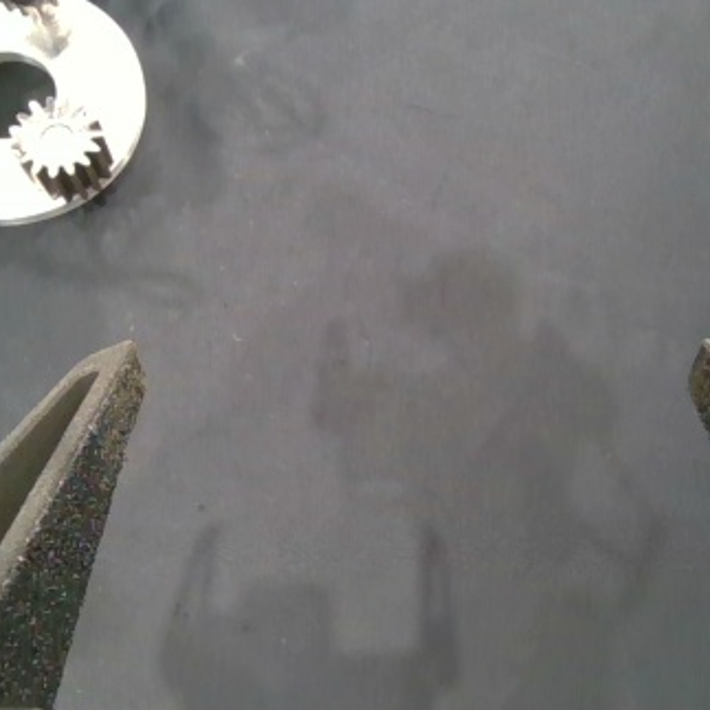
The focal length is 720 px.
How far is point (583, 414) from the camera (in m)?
0.36
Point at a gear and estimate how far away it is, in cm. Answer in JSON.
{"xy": [60, 141], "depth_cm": 33.6}
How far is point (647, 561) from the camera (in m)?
0.34
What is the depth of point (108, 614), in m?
0.32
